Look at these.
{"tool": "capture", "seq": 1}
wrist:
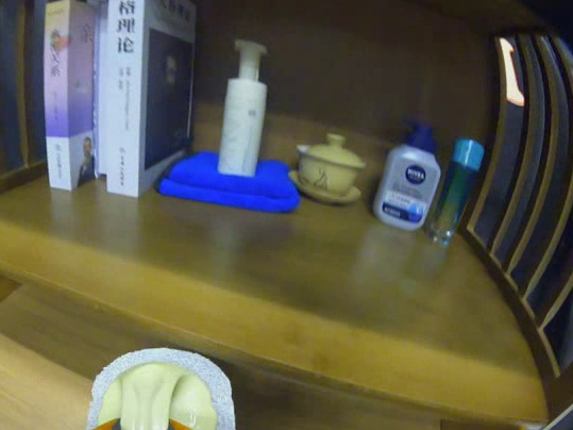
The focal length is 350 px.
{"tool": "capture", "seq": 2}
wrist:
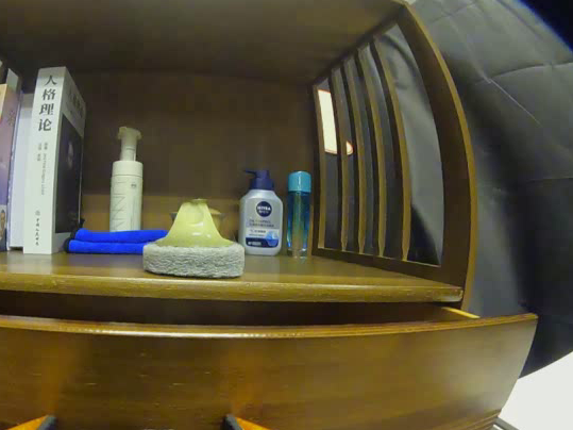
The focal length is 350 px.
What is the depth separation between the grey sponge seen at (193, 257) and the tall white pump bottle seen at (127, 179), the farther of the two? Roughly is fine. 203 millimeters.
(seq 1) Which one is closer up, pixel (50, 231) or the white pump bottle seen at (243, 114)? Pixel (50, 231).
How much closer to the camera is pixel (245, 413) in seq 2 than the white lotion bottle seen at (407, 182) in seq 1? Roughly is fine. 253 millimeters.
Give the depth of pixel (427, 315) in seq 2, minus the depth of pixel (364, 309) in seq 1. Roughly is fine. 82 millimeters.
